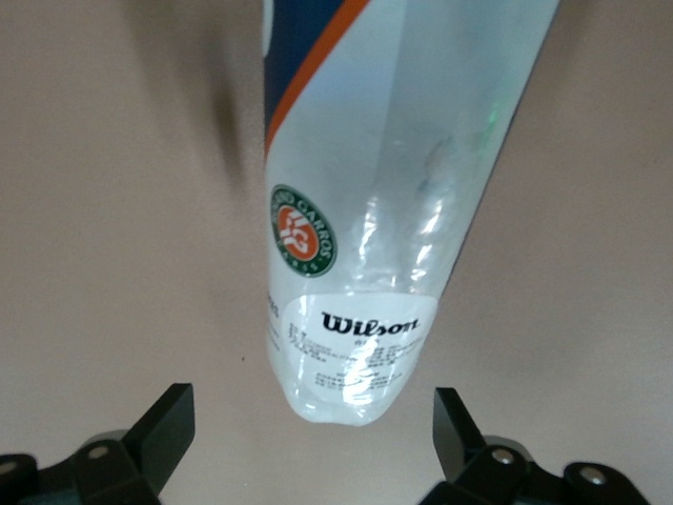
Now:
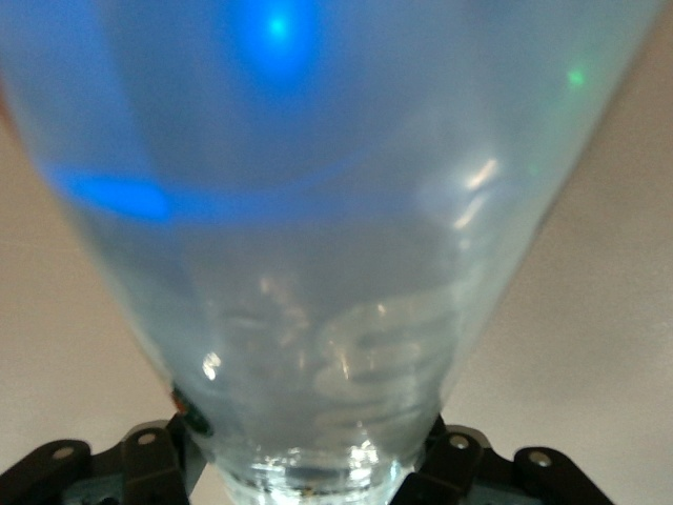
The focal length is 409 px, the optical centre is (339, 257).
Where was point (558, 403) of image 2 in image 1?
[512, 378]
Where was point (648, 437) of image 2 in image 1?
[589, 423]
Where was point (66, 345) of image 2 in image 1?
[122, 286]
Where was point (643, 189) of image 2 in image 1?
[556, 182]
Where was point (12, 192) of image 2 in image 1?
[131, 148]
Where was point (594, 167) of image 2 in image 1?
[523, 163]
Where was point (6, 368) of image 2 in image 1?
[66, 306]
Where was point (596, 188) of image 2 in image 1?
[526, 178]
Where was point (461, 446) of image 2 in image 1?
on the gripper
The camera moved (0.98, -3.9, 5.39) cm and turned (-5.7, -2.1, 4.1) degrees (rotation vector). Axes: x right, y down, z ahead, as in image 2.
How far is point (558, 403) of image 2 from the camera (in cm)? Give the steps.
In image 1: (512, 378)
Lens distortion: small
Corrected for the turn = (512, 378) rotated by (5.7, 2.1, -4.1) degrees = (533, 324)
Shift in y = 324 − 403 = -79 px
Pixels from centre = 324 − 257 = 67 px
Depth = (focal length × move down − pixels from centre × move ahead) ÷ shift = (409 × (-3.9) − 67 × 5.39) ÷ (-79) = (-1595.1 − 361.13) ÷ (-79) = -1956.23 ÷ (-79) = 24.8 cm
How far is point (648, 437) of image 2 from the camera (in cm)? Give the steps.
In image 1: (589, 423)
Lens distortion: small
Corrected for the turn = (589, 423) rotated by (5.7, 2.1, -4.1) degrees = (611, 362)
Shift in y = 362 − 437 = -75 px
Pixels from centre = 362 − 257 = 105 px
Depth = (focal length × move down − pixels from centre × move ahead) ÷ shift = (409 × (-3.9) − 105 × 5.39) ÷ (-75) = (-1595.1 − 565.95) ÷ (-75) = -2161.05 ÷ (-75) = 28.8 cm
